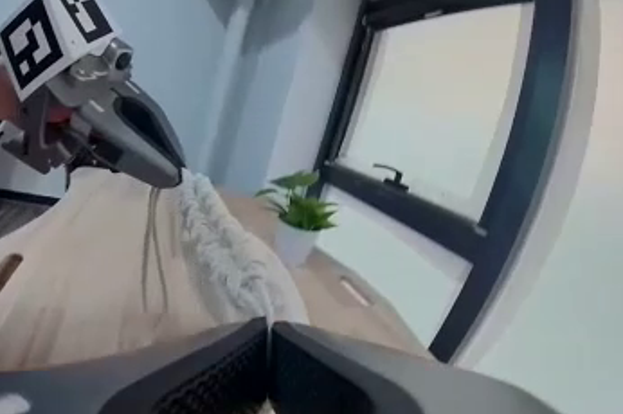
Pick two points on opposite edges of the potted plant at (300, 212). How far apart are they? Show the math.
Actual span ≈ 16.4 cm
Edge pixels: (289, 176), (311, 246)
Span in the image = sqrt((311 - 289)^2 + (246 - 176)^2) = 73 px
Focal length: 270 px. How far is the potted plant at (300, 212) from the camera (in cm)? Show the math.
Depth = focal length * actual span / span in the image = 270 * 16.4 / 73 = 60.7 cm
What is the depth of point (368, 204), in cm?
104.9
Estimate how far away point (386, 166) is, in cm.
100.1
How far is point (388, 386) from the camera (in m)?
0.063
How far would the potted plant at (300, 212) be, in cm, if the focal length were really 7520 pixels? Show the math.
Depth = focal length * actual span / span in the image = 7520 * 16.4 / 73 = 1689.4 cm
